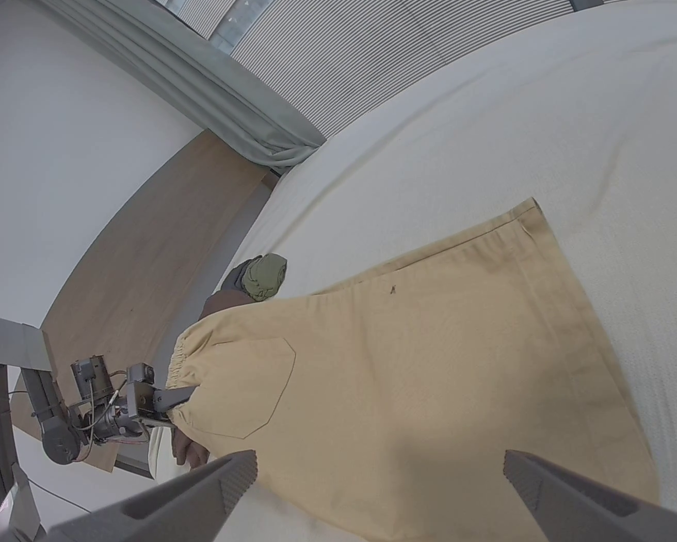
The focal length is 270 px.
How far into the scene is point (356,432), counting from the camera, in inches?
7.8 inches.
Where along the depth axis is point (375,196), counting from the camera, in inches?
17.8 inches.
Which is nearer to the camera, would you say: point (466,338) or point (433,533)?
Point (433,533).
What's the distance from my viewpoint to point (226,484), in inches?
2.6 inches.
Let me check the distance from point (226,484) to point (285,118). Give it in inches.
55.3 inches.
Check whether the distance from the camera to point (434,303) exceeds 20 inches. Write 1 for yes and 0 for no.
0
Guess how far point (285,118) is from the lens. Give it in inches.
47.7 inches.
